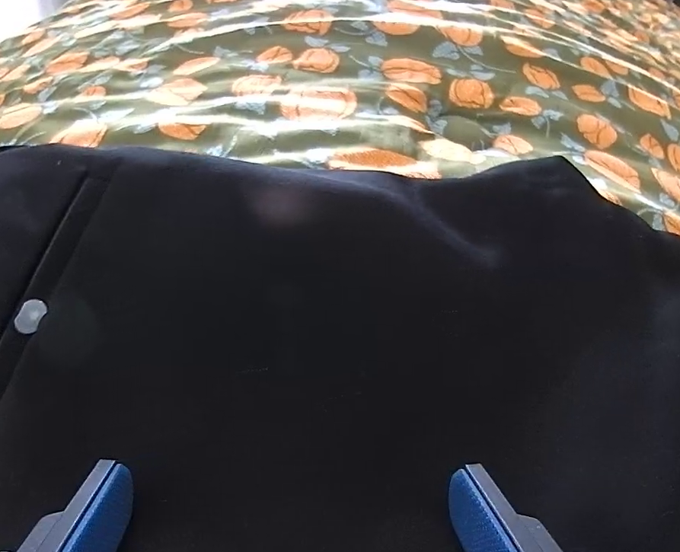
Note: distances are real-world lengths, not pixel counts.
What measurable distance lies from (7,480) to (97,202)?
9.5 centimetres

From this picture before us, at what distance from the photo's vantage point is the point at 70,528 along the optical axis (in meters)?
0.07

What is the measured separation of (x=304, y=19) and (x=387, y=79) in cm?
11.6

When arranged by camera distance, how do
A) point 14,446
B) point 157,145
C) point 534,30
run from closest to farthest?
point 14,446
point 157,145
point 534,30

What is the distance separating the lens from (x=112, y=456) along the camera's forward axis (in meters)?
0.11

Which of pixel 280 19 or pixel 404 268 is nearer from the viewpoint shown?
pixel 404 268

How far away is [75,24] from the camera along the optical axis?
1.484 ft

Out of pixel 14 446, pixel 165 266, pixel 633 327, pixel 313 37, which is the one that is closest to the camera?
pixel 14 446

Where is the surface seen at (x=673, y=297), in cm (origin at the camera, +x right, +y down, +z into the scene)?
(15.4, 0.3, 17.7)

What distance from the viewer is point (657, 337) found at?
160 mm

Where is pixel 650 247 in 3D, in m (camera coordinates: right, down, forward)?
(0.140, -0.018, 0.178)

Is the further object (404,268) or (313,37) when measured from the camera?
(313,37)

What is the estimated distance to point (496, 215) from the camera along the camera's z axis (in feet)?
0.61

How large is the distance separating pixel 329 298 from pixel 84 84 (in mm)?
315

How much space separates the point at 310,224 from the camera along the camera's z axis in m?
0.16

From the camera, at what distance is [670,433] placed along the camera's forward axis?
5.20 inches

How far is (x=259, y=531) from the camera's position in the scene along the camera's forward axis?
0.10 meters

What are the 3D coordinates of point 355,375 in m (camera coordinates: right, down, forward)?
(0.005, 0.029, 0.135)

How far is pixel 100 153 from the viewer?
0.16m

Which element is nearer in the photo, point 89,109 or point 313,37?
point 89,109

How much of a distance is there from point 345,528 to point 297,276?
7.8 centimetres

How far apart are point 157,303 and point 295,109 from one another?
0.611 ft

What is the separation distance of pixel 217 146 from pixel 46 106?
0.18 m
